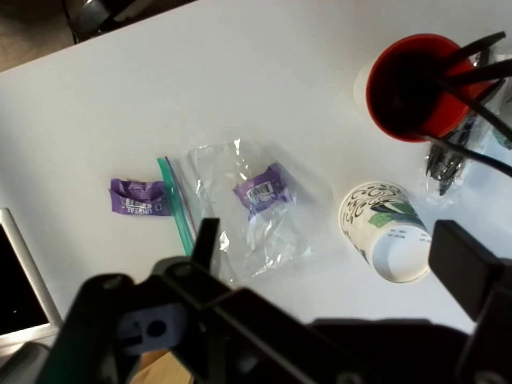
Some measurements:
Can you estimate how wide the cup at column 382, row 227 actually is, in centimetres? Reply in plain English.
The span of the cup at column 382, row 227 from edge to edge is 6.7 cm.
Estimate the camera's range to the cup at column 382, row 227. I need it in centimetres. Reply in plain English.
The z-distance from the camera to the cup at column 382, row 227 is 36.7 cm.
